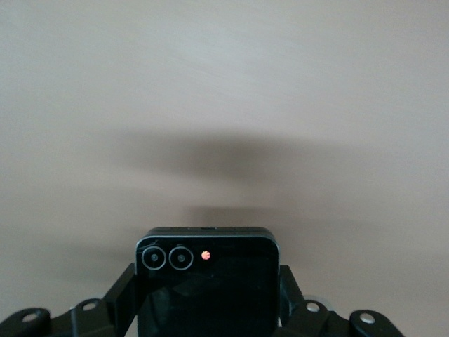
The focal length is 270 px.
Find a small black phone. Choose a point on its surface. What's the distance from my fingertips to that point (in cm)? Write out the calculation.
Where the fingertips would meet: pixel (209, 274), depth ~ 16.4 cm
Small black phone: pixel (209, 279), depth ~ 13.2 cm
Forward = object depth - fingertip depth = 13.2 - 16.4 = -3.2 cm
Right of the fingertips ~ 0.2 cm
Down from the fingertips ~ -1.0 cm
Distance = sqrt(forward**2 + right**2 + down**2) = sqrt((-3.2)**2 + 0.2**2 + (-1.0)**2) = 3.4 cm
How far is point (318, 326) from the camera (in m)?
0.097
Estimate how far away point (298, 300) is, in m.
0.116
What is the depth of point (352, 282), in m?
0.237
